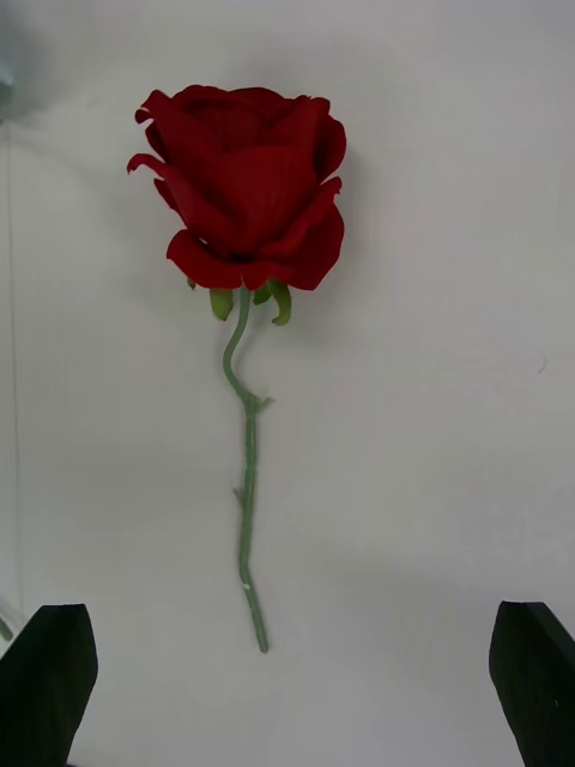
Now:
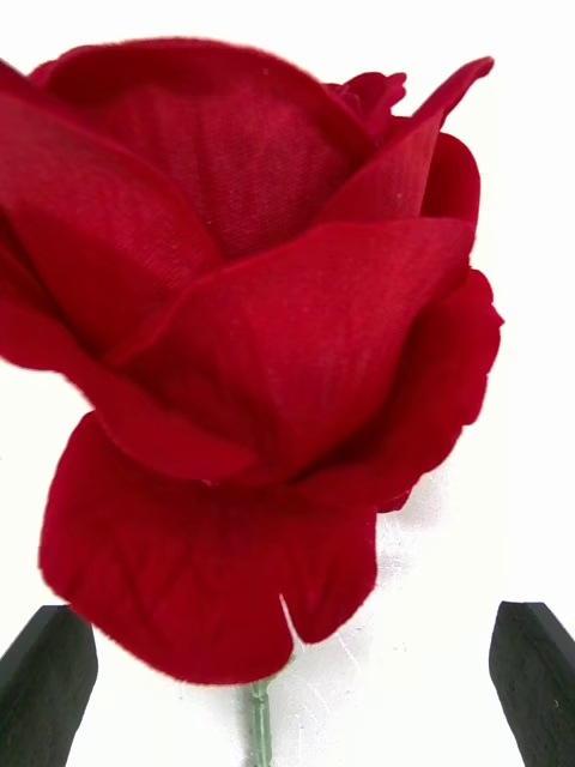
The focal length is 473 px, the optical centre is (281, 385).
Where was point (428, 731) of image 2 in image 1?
[342, 450]
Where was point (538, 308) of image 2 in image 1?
[398, 204]
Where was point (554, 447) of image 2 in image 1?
[408, 281]
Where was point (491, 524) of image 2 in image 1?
[376, 323]
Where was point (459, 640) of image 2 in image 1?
[359, 392]
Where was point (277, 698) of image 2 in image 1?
[261, 420]
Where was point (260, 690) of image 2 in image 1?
[253, 414]
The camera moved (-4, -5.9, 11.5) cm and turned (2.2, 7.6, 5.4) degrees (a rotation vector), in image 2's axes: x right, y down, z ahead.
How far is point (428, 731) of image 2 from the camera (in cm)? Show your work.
In image 1: (342, 450)
Lens distortion: too large to triangulate
Depth by eye ≈ 13.6 cm
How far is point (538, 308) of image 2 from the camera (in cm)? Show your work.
In image 1: (398, 204)
Lens distortion: small
Without the rotation = (398, 204) rotated by (-2.2, -7.6, -5.4) degrees = (316, 221)
Shift in x = 316 - 538 = -222 px
Pixels from centre = 316 - 281 = 35 px
Depth = (focal length × move right - pixels from centre × move ahead) / shift = (473 × (-4) - 35 × 11.5) / (-222) = (-1892 - 402.5) / (-222) = -2294.5 / (-222) = 10.3 cm
